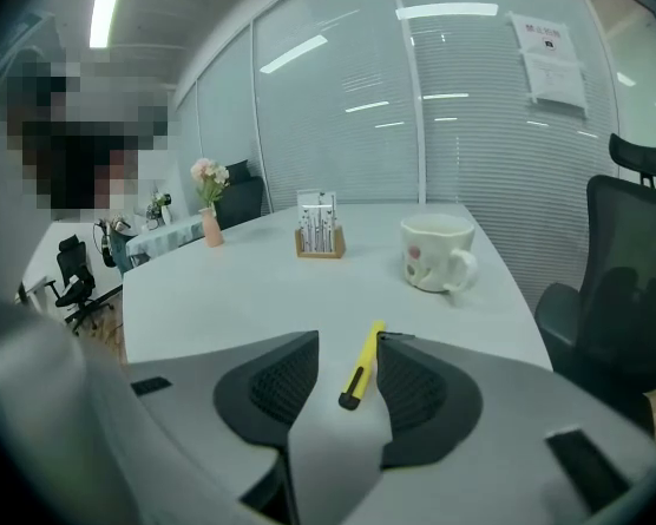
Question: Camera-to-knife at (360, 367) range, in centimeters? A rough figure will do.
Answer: approximately 14 cm

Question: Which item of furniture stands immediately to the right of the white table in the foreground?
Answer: A black office chair

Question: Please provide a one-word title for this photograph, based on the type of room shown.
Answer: Office

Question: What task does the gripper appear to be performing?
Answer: Picking up a yellow utility knife

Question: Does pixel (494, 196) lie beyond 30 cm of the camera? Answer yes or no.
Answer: yes

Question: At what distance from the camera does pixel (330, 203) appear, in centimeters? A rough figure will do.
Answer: approximately 35 cm

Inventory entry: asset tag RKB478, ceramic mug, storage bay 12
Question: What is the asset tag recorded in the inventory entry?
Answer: RKB478

